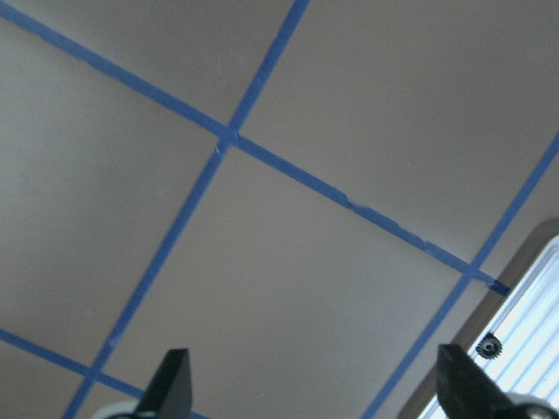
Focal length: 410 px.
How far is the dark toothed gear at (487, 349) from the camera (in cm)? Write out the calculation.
Physical size ≈ 2.1 cm
Edges: (481, 356), (498, 339)
Apparent size = √((498 - 481)² + (356 - 339)²) = 24 px
Depth = focal length · physical size / apparent size = 410 · 2.1 / 24 = 35.9 cm
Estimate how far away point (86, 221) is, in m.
0.323
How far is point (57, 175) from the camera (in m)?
0.313
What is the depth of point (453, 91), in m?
0.318
